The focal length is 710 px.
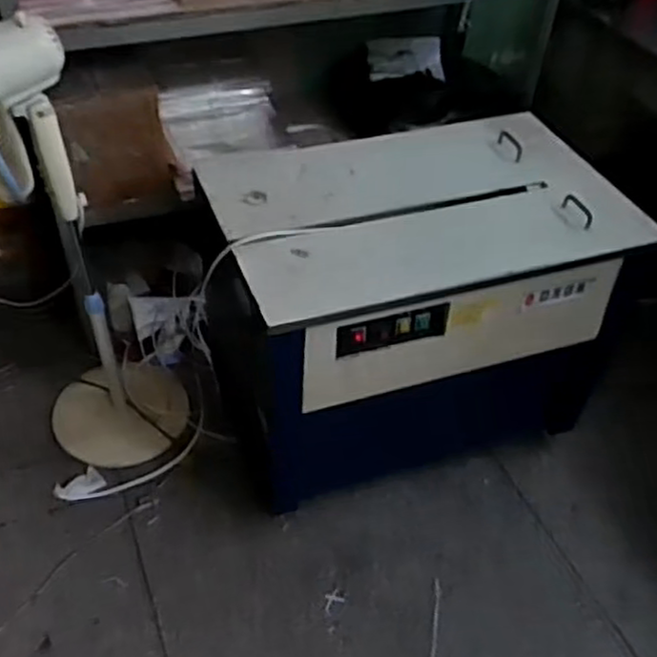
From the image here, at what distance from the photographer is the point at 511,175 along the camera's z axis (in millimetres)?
1647

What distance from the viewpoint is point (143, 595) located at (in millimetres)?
1564

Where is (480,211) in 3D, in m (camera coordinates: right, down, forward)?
(0.337, -0.259, 1.647)

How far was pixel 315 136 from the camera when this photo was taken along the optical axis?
6.676 ft

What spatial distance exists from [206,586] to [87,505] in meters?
0.375

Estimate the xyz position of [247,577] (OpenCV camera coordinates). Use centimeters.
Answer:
(-19.0, 58.4, 162.0)

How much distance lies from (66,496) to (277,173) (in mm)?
938

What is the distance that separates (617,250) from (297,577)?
0.990 metres

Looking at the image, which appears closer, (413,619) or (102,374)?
(413,619)

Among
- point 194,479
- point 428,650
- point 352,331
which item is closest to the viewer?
point 352,331

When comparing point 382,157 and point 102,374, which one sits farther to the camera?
point 102,374

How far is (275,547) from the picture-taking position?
1685 mm

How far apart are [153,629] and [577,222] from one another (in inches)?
49.64

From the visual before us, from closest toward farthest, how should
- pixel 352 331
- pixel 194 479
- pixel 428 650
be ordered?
pixel 352 331, pixel 428 650, pixel 194 479

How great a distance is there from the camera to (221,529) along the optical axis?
1.708 m

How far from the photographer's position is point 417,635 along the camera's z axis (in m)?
1.567

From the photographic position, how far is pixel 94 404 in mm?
1879

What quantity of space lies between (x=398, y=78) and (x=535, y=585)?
1374 mm

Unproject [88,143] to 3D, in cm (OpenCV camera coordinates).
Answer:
(-56.8, -43.3, 170.0)

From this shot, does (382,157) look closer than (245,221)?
No

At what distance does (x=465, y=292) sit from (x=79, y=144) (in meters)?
0.963

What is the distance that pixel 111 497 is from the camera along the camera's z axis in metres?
1.739

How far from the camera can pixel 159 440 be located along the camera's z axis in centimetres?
188.3
